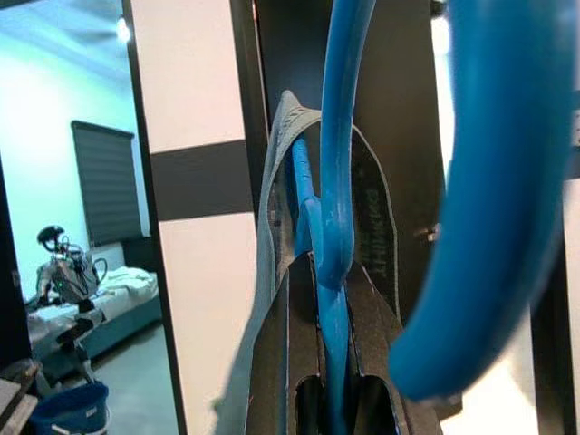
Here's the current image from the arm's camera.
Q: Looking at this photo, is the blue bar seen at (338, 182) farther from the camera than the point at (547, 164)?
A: yes
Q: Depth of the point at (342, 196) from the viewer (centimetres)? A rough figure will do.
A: approximately 7 cm
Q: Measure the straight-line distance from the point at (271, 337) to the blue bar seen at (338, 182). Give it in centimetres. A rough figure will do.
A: approximately 3 cm
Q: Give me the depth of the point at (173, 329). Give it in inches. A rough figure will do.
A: approximately 43 in
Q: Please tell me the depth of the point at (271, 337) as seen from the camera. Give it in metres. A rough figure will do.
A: approximately 0.07 m
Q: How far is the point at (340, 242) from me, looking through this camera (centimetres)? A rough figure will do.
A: approximately 7 cm
